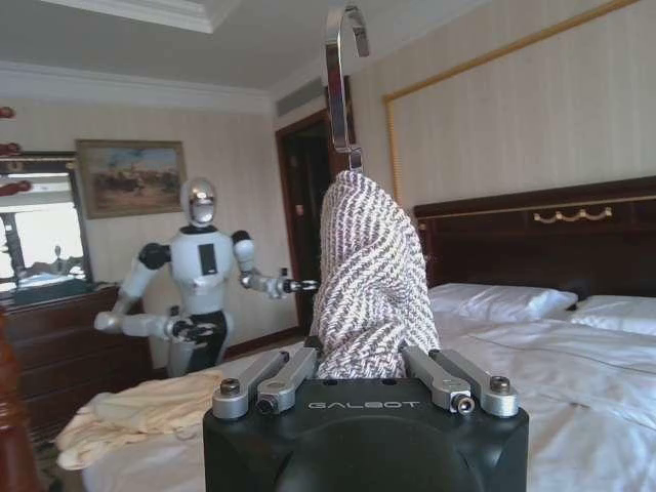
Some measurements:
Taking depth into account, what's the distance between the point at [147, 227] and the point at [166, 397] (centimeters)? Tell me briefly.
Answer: It's about 242 cm.
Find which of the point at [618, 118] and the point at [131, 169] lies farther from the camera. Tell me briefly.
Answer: Looks like the point at [131, 169].
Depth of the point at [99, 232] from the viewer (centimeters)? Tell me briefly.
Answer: About 315 cm.
